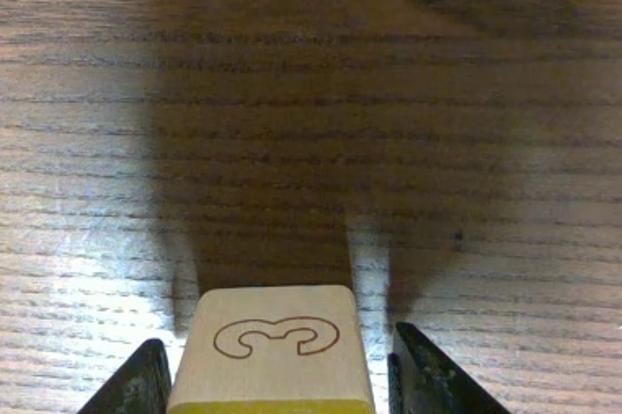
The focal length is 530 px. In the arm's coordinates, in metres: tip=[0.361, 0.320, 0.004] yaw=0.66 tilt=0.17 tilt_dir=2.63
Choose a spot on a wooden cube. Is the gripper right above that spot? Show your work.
Wooden cube: at (271, 365)
Where the gripper would land: (264, 377)
Error right in the image ~ 0.001 m
Error up in the image ~ 0.012 m
Image right, in the arm's axes = (cos(yaw), sin(yaw)) = (cos(0.66), sin(0.66)) = (0.790, 0.613)
Image up, in the arm's axes = (-sin(yaw), cos(yaw)) = (-0.613, 0.790)
Move = error right * image right + error up * image up = 0.001 * (0.790, 0.613) + 0.012 * (-0.613, 0.790) = (-0.007, 0.010) m
Goal = tip + move = (0.361, 0.320) + (-0.007, 0.010) = (0.354, 0.330) m
Distance to move = sqrt((-0.007)**2 + 0.010**2) = 0.012 m
Lined up (within 0.02 m)? 0.012 < 0.02, so yes
